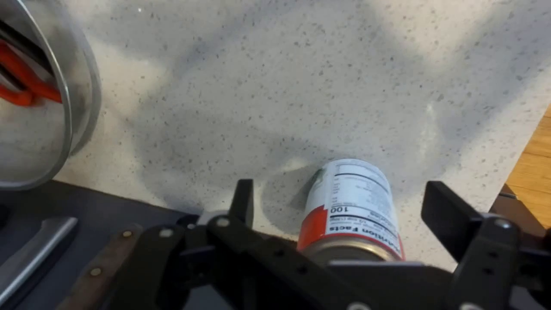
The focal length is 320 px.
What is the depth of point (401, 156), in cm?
27.4
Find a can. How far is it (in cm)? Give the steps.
Location: (352, 206)
Edge pixels: (304, 212), (394, 209)
Apparent size = sqrt((394 - 304)^2 + (212 - 209)^2) = 90 px
Physical size ≈ 6.6 cm
Distance from the camera = focal length * physical size / apparent size = 320 * 6.6 / 90 = 23.5 cm
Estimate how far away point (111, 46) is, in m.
0.28
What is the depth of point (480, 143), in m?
0.26
